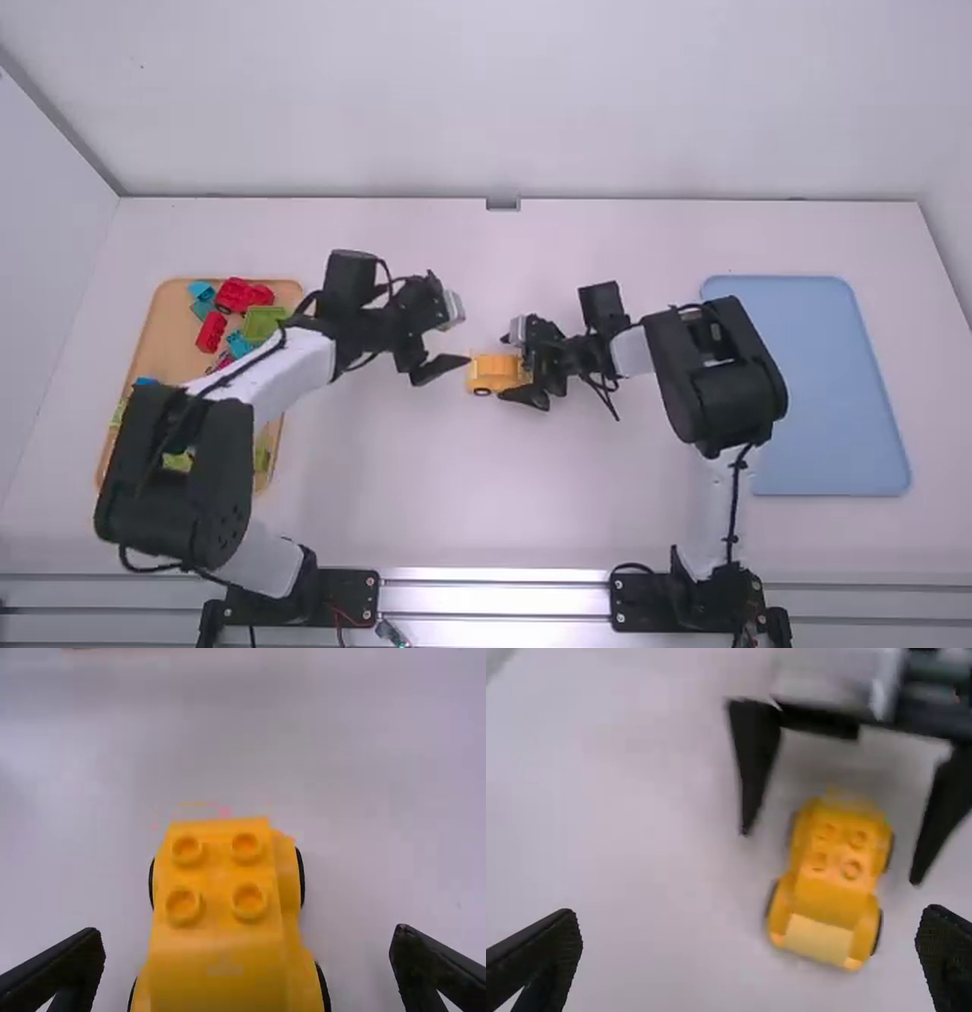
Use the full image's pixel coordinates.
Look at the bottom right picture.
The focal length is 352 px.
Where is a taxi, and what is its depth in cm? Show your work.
Pixel: (830, 887)
Endpoints: (812, 958), (856, 802)
Size in pixels = sqrt((856 - 812)^2 + (958 - 802)^2) = 162 px
Real size ≈ 8.3 cm
Distance from the camera = focal length * real size / size in pixels = 352 * 8.3 / 162 = 18.0 cm
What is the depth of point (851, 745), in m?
0.25
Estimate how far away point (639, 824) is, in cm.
24.2
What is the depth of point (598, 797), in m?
0.26
